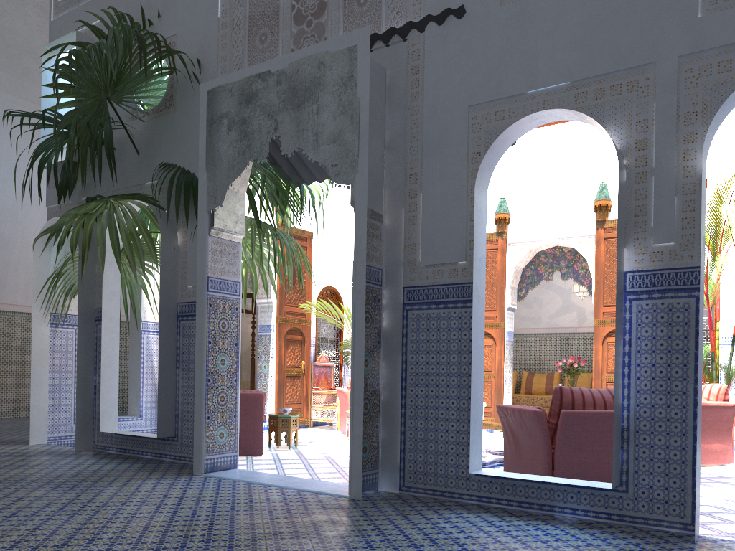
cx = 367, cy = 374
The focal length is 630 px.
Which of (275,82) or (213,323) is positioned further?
(213,323)

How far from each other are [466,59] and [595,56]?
0.65 meters

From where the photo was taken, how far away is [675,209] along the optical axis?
2.64 m

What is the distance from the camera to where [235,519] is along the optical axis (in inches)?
106

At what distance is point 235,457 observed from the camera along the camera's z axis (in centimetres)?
403

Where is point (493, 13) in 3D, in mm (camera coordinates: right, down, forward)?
(620, -1779, 3092)

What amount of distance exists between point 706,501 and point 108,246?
439 centimetres

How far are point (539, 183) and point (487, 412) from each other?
289cm

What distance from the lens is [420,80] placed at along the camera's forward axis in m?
3.33

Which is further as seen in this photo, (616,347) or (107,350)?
(107,350)

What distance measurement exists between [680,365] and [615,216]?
5.12 metres

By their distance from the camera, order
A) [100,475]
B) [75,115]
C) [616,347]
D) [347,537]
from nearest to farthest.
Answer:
[347,537], [616,347], [100,475], [75,115]

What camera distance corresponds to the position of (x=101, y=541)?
232cm

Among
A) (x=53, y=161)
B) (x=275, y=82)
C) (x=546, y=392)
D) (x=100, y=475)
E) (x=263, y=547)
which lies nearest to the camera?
(x=263, y=547)

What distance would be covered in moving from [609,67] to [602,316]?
15.5ft

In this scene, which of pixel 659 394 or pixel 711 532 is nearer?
pixel 659 394

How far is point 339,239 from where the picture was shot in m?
8.78

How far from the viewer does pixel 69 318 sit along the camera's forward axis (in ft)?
18.0

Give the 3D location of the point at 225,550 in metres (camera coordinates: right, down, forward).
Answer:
(-0.50, 0.62, 2.23)

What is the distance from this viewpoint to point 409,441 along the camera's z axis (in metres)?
3.34

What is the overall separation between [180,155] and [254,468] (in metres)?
2.30

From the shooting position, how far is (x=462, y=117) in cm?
318

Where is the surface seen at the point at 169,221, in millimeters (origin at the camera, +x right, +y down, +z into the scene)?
(-1375, -1068, 4373)
